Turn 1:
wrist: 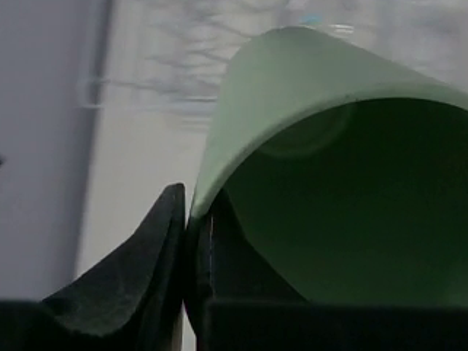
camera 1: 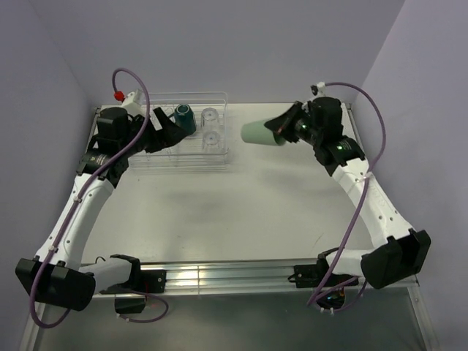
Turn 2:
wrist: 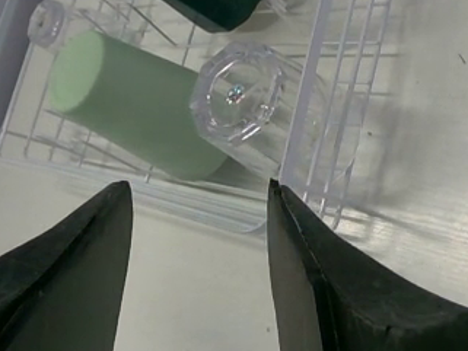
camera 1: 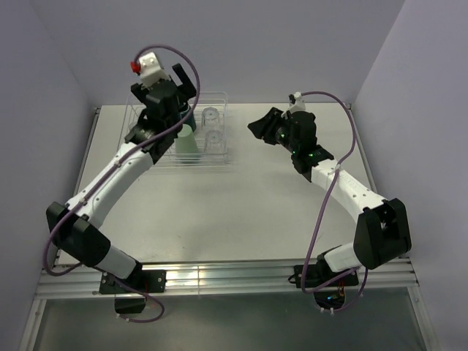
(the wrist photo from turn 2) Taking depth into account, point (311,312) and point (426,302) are 0.6 inches apart.
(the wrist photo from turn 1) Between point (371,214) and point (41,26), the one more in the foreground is point (371,214).
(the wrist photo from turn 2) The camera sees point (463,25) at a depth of 14.9 inches.
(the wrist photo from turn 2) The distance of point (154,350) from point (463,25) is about 13.6 inches.
